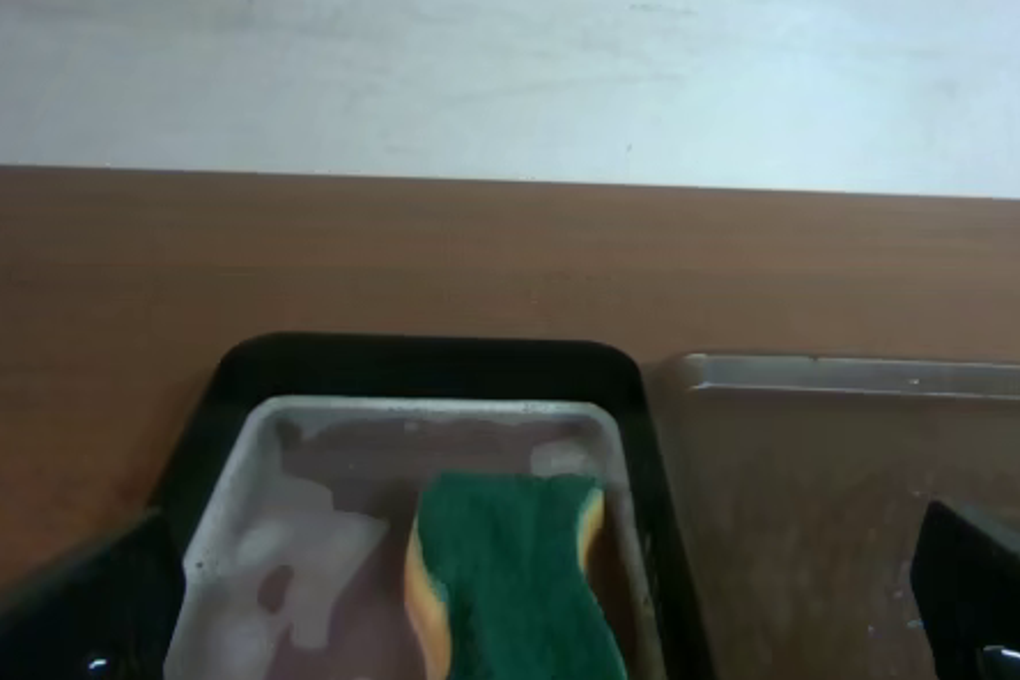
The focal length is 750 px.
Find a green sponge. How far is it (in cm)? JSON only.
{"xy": [513, 632], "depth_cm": 23.0}
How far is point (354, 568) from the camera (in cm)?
28.0
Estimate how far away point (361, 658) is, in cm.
24.9
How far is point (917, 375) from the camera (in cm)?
41.2
